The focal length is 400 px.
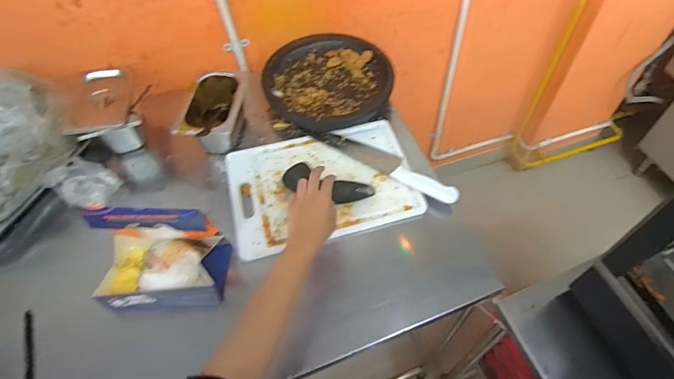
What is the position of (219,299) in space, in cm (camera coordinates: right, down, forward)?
(-19.0, 18.0, 69.5)

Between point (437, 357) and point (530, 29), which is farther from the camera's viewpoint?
point (437, 357)

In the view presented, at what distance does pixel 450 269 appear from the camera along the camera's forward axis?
191.9 centimetres

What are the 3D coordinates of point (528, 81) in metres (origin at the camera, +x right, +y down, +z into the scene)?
(0.696, -0.392, 1.374)

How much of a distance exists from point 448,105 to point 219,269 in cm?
100.3

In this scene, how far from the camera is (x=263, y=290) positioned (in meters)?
0.52

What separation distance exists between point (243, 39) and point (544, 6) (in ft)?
2.90

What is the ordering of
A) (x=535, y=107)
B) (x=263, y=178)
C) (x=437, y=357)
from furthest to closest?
(x=535, y=107)
(x=437, y=357)
(x=263, y=178)

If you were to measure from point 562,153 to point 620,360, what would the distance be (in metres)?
1.31

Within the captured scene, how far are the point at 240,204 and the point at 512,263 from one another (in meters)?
1.53

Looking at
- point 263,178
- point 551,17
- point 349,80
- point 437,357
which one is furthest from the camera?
point 437,357

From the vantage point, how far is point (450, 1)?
1.07 meters

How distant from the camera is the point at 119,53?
3.011 ft

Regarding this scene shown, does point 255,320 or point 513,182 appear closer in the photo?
point 255,320

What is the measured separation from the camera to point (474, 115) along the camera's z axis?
1476 millimetres

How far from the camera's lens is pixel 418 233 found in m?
1.96

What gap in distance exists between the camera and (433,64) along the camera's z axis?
4.029ft

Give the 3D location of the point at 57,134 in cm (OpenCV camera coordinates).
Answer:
(-51.9, -10.4, 81.8)

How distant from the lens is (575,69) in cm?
133.2

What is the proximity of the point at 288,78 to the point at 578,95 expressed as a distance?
1165 millimetres

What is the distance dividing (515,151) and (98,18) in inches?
59.95

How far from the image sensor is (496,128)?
1556mm
